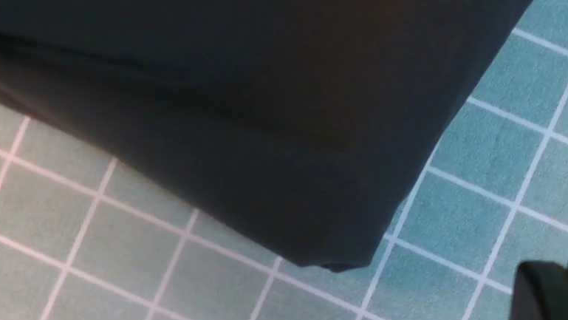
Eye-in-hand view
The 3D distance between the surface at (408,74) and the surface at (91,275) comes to 7 in.
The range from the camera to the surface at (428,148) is 13 in.
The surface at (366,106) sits 12 in from the camera.
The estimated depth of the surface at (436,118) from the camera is 12 in.
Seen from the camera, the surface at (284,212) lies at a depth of 13 in.
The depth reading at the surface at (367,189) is 12 in.
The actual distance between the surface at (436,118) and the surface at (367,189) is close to 2 in.
